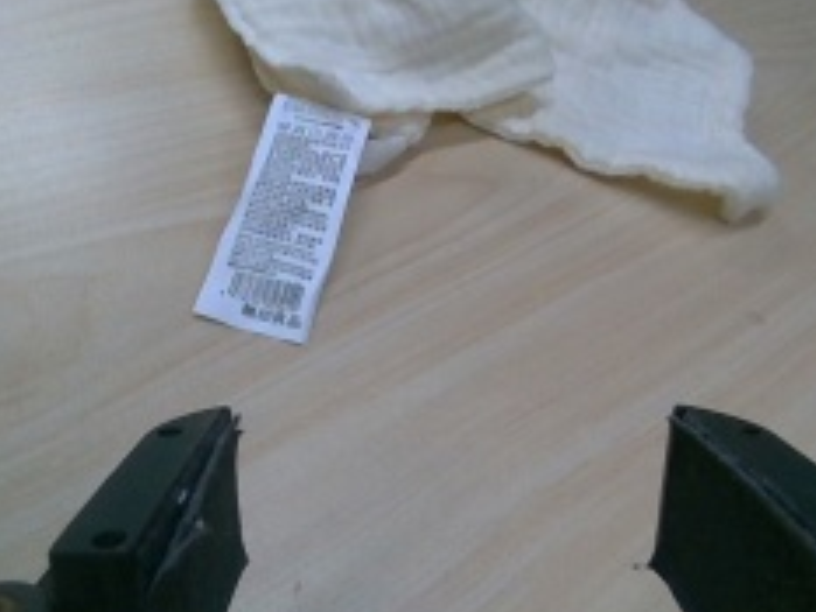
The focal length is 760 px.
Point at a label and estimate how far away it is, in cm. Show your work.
Pixel: (281, 211)
Endpoints: (239, 203), (339, 237)
Apparent size = √((339 - 239)² + (237 - 203)²) = 106 px
Actual size ≈ 2.9 cm
Distance from the camera = focal length · actual size / apparent size = 760 · 2.9 / 106 = 20.8 cm
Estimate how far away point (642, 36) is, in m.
0.319
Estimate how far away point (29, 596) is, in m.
0.069
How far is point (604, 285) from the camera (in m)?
0.235
